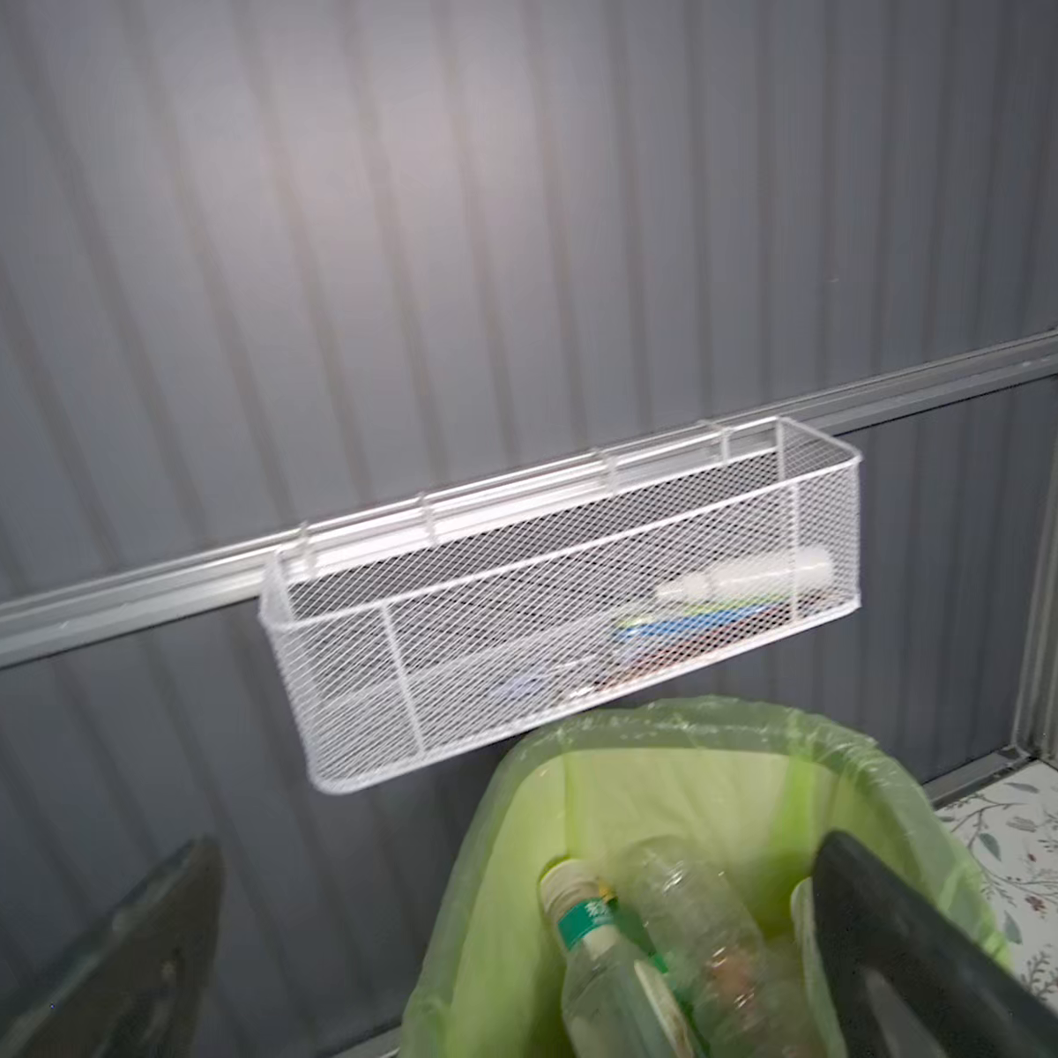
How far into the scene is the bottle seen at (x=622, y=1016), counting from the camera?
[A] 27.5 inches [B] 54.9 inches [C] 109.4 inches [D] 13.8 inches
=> [D]
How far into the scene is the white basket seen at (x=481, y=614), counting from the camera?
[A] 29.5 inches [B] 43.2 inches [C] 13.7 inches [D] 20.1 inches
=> [C]
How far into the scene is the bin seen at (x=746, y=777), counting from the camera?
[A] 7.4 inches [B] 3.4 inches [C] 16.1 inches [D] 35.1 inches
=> [C]
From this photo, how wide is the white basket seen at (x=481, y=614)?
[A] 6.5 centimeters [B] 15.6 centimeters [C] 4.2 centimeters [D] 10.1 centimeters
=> [B]
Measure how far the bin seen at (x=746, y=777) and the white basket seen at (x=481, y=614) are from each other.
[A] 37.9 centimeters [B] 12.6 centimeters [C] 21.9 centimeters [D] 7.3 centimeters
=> [C]
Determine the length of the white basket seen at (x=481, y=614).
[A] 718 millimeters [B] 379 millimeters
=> [B]
